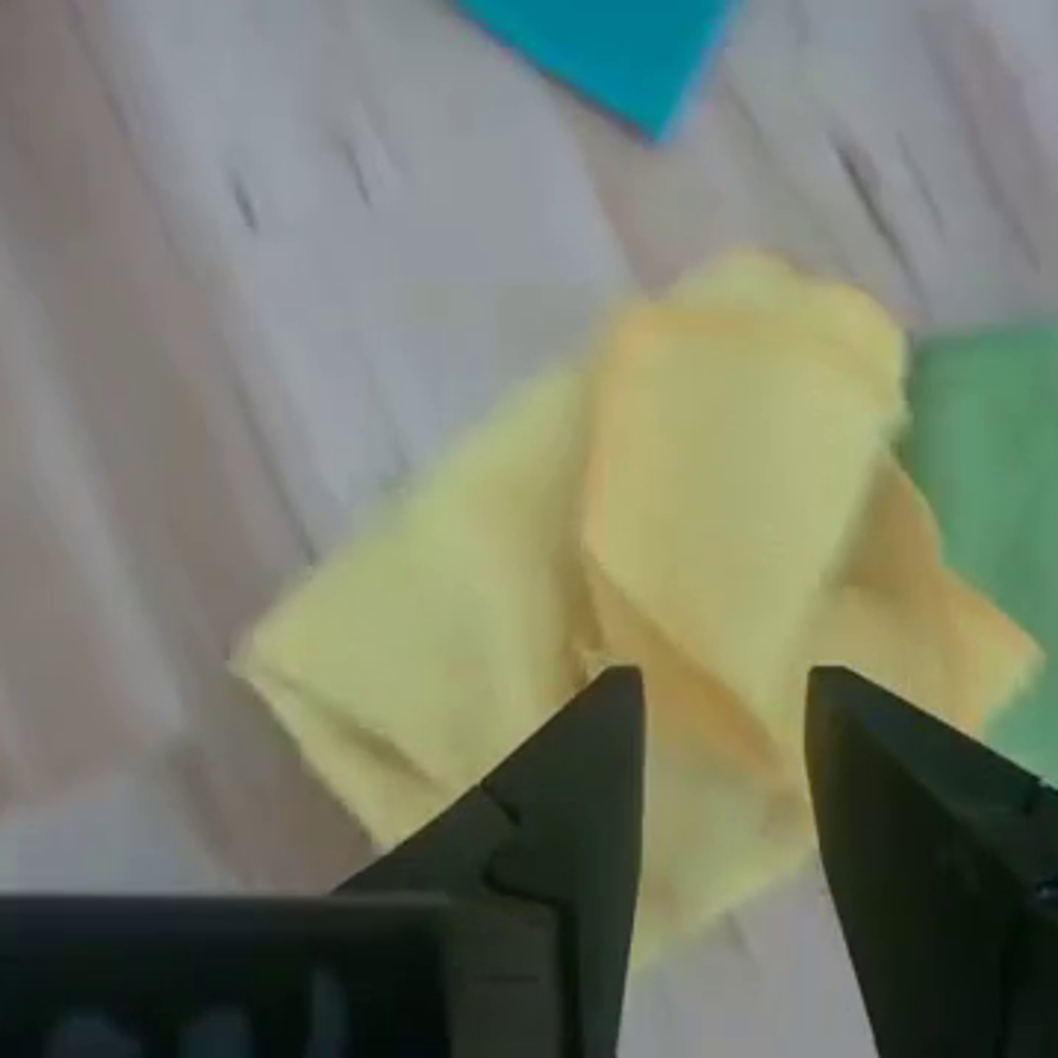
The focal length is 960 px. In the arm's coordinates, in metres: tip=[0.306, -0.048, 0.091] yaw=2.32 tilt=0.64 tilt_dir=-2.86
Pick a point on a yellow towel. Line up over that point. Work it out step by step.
Yellow towel: at (664, 561)
Going straight down, the gripper lands at: (529, 714)
Gap right in the image: about 0.019 m
Gap up in the image: about 0.030 m
Image right, in the arm's axes = (cos(yaw), sin(yaw)) = (cos(2.32), sin(2.32)) = (-0.681, 0.732)
Image up, in the arm's axes = (-sin(yaw), cos(yaw)) = (-0.732, -0.681)
Move = gap right * image right + gap up * image up = 0.019 * (-0.681, 0.732) + 0.030 * (-0.732, -0.681) = (-0.035, -0.007) m
Goal = tip + move = (0.306, -0.048) + (-0.035, -0.007) = (0.271, -0.055) m
Distance to move = sqrt((-0.035)^2 + (-0.007)^2) = 0.036 m
Lined up before the move (within 0.02 m)? 0.036 >= 0.02, so no
